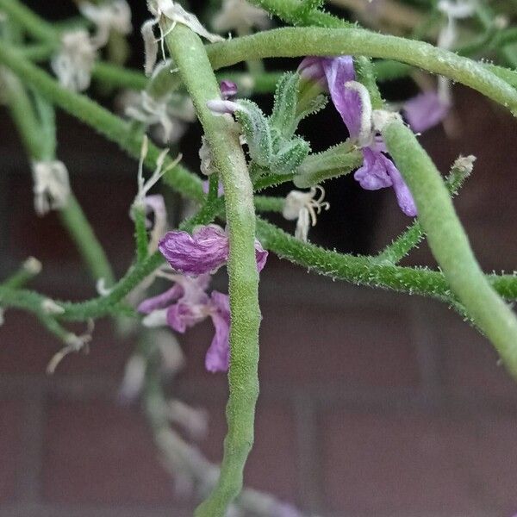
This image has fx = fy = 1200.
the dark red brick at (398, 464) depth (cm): 93.0
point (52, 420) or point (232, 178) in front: point (232, 178)
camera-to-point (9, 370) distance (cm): 91.2
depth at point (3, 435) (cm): 89.1
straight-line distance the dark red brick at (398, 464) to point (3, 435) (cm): 30.3
